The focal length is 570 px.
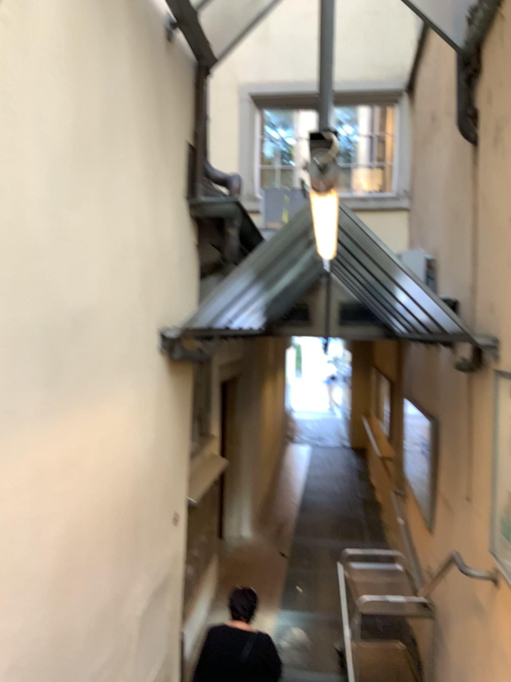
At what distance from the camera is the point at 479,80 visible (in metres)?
3.27

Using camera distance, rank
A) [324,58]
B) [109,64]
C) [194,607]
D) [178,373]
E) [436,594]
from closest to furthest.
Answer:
[324,58] < [109,64] < [178,373] < [436,594] < [194,607]

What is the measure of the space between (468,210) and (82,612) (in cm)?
301

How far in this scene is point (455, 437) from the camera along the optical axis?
3.62m

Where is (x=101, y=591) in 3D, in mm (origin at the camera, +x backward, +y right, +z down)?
(-2551, -692, 1123)

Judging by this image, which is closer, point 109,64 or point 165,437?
point 109,64

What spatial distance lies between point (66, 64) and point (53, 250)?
0.68 meters

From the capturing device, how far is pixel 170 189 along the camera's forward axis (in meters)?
3.34

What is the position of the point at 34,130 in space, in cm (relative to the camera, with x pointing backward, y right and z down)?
(-187, -73, -68)

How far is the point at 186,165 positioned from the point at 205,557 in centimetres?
327

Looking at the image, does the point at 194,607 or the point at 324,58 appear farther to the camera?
the point at 194,607

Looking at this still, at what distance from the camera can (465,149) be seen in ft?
11.7

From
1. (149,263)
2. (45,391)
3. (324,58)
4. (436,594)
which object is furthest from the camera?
(436,594)

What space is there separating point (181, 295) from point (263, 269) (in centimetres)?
57

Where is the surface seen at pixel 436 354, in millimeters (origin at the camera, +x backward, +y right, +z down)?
(-4195, 1318, 112)

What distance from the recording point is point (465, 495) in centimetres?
330

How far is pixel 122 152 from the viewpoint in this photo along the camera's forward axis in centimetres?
261

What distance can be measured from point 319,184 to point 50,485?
1472 millimetres

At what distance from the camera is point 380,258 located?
336 cm

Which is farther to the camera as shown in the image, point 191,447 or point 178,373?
point 191,447

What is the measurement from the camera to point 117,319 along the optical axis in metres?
2.62

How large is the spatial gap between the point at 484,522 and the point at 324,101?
2467 millimetres

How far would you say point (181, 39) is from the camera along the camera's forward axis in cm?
329
